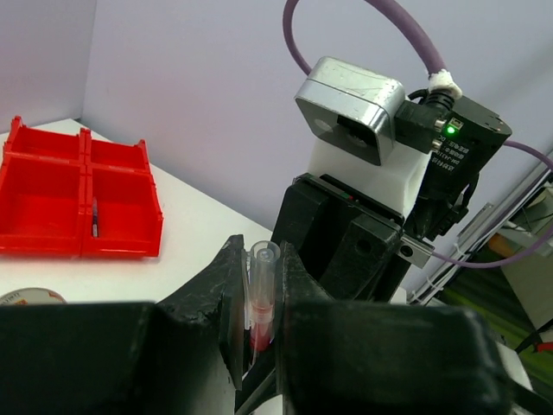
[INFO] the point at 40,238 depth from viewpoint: 0.494 m
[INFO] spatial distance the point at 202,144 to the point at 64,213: 0.348 m
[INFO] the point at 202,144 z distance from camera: 0.836 m
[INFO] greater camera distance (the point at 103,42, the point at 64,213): The point at 103,42
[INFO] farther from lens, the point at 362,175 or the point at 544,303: The point at 544,303
